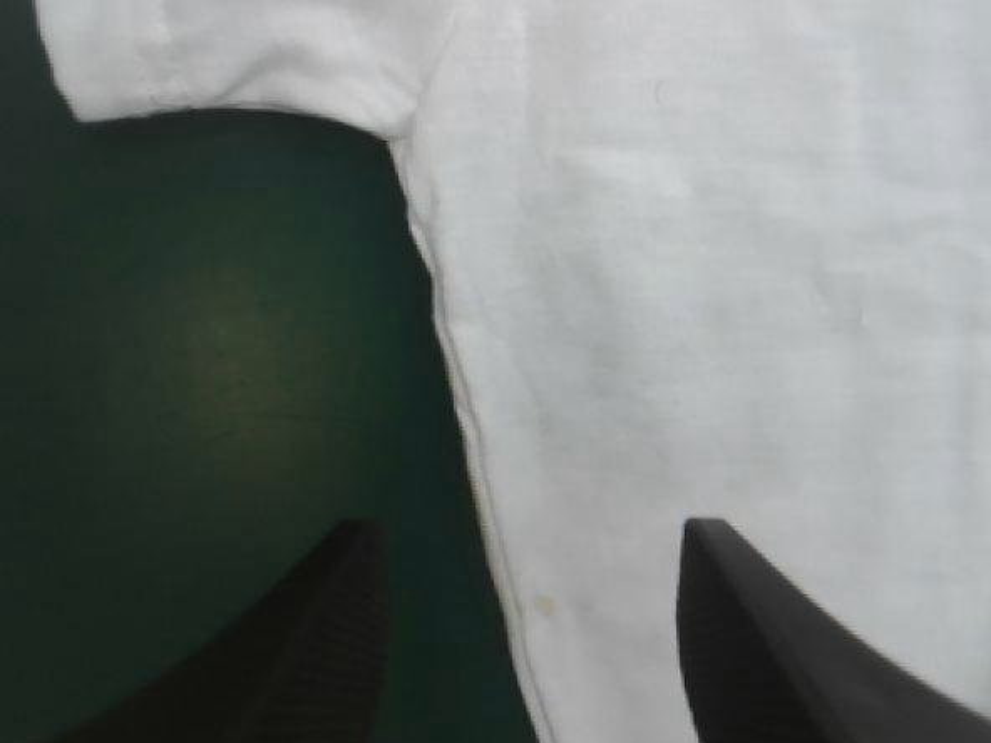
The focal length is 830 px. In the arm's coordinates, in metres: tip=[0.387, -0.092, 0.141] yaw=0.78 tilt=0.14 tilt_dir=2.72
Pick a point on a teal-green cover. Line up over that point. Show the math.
Teal-green cover: at (203, 335)
Going straight down, the gripper lands at: (548, 453)
Error right in the image ~ -0.070 m
Error up in the image ~ 0.026 m
Image right, in the arm's axes = (cos(yaw), sin(yaw)) = (cos(0.78), sin(0.78)) = (0.711, 0.703)
Image up, in the arm's axes = (-sin(yaw), cos(yaw)) = (-0.703, 0.711)
Move = error right * image right + error up * image up = -0.070 * (0.711, 0.703) + 0.026 * (-0.703, 0.711) = (-0.068, -0.031) m
Goal = tip + move = (0.387, -0.092) + (-0.068, -0.031) = (0.319, -0.123) m
Length of the move = sqrt((-0.068)**2 + (-0.031)**2) = 0.075 m
Lined up before the move (within 0.02 m)? 0.075 >= 0.02, so no
